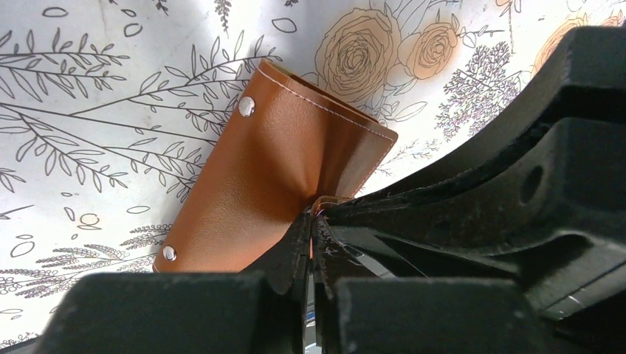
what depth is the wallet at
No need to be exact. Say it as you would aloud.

Twelve centimetres.

